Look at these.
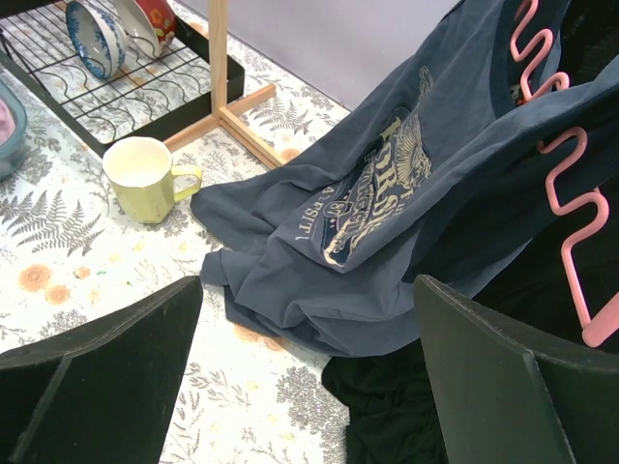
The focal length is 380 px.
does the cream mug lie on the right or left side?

Left.

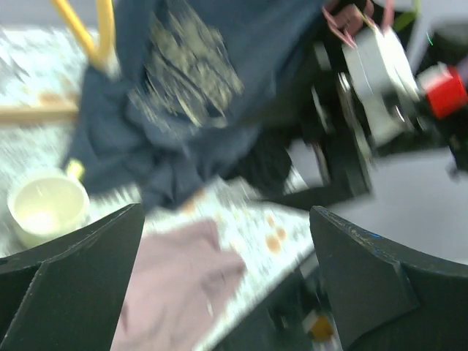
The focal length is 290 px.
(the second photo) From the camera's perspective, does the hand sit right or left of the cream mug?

Right.

